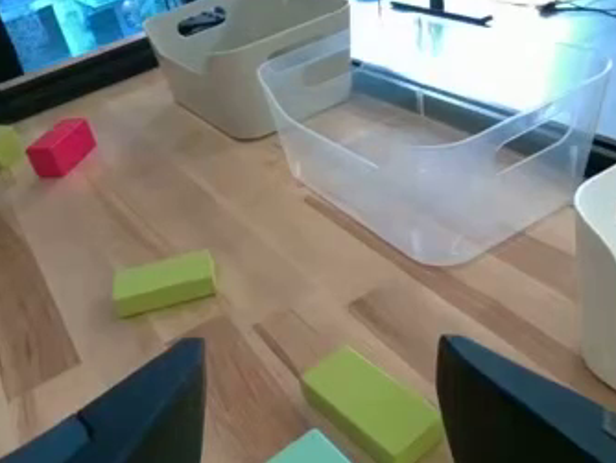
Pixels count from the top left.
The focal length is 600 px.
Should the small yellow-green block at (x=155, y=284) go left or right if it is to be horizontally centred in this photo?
Right.

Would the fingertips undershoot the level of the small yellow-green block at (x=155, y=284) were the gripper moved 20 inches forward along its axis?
No.

